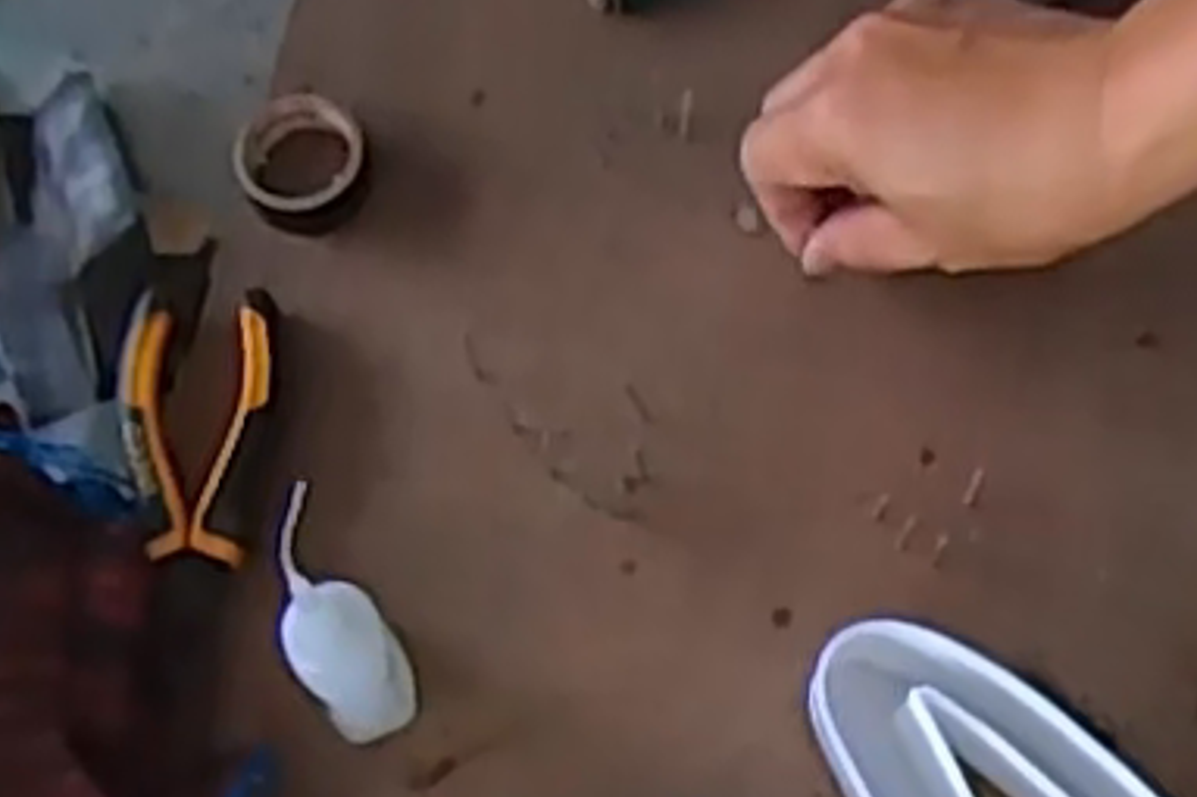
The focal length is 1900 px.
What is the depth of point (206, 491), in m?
0.62
